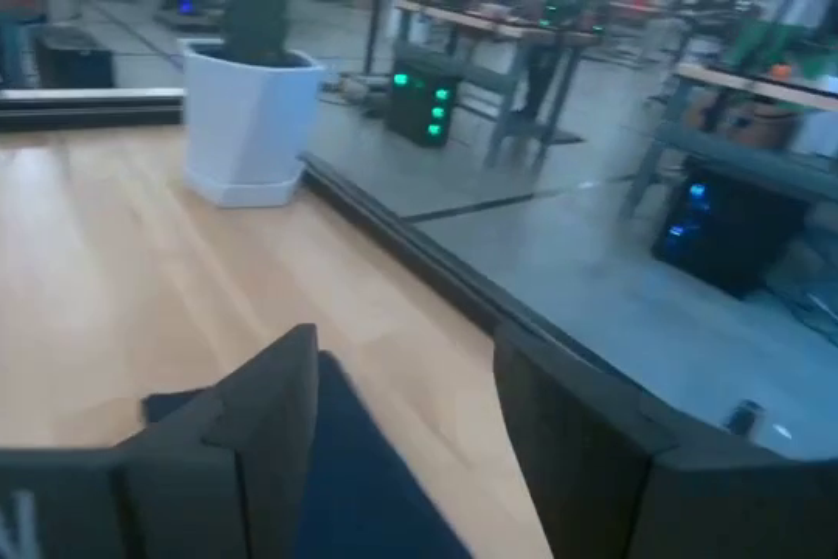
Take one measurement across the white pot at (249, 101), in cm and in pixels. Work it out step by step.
Real size ≈ 13.6 cm
Edges: (252, 65), (252, 205)
Size in pixels = 205 - 65 = 140 px
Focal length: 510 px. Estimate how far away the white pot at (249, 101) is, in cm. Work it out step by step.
Depth = focal length · real size / size in pixels = 510 · 13.6 / 140 = 49.5 cm
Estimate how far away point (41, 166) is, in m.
0.539
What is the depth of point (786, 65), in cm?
216.0
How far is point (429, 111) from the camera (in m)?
3.334
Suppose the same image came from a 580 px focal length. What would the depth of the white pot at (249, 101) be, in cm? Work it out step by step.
Depth = focal length · real size / size in pixels = 580 · 13.6 / 140 = 56.3 cm
